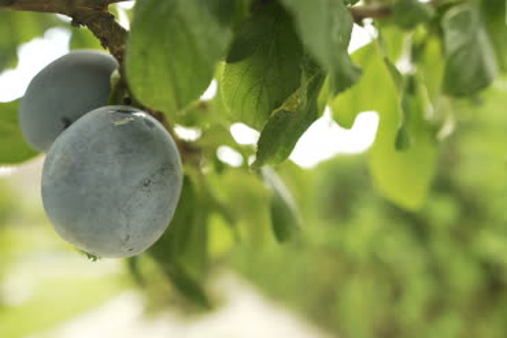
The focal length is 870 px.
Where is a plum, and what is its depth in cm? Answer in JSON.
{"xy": [113, 182], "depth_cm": 24.1}
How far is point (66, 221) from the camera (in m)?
0.241
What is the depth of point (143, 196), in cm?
24.4
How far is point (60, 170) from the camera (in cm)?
24.1
